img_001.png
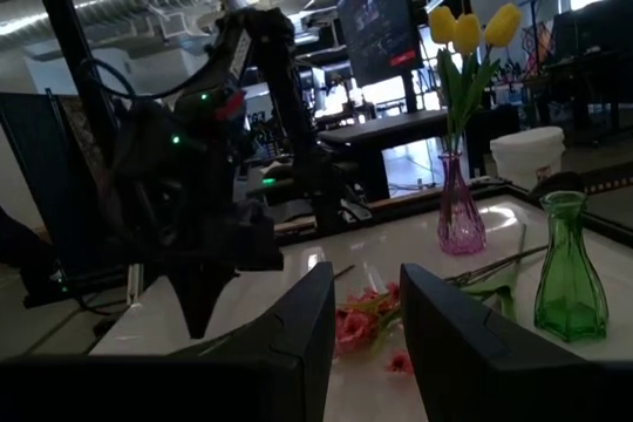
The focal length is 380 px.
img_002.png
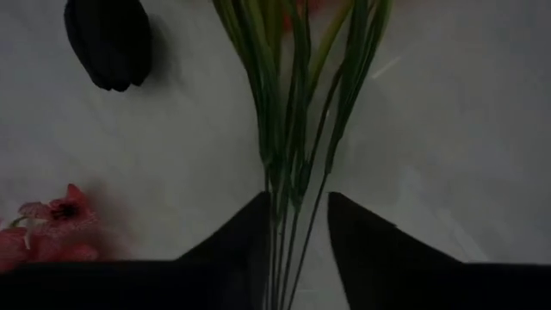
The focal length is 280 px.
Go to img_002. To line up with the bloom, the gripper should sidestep left.
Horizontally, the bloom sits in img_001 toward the right.
